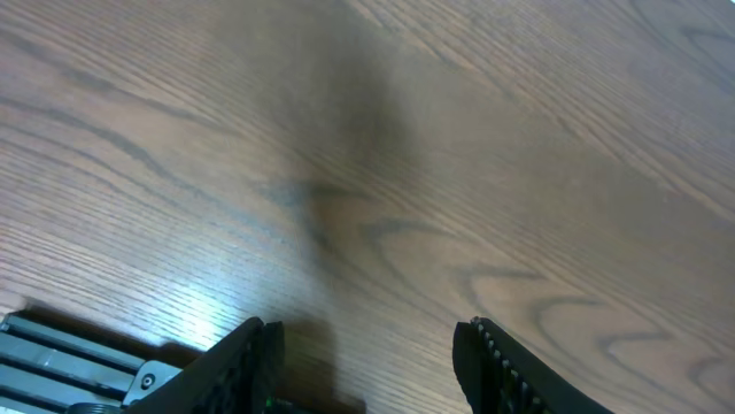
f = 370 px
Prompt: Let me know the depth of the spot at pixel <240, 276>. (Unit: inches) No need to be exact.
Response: Roughly 14 inches

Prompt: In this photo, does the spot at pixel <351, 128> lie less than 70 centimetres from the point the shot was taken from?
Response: Yes

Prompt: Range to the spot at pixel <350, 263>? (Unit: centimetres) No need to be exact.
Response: Roughly 37 centimetres

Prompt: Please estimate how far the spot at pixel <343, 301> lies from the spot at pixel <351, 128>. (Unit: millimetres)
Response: Roughly 176 millimetres

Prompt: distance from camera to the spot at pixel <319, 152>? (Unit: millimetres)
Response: Roughly 377 millimetres

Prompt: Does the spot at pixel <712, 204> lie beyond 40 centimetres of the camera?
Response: Yes

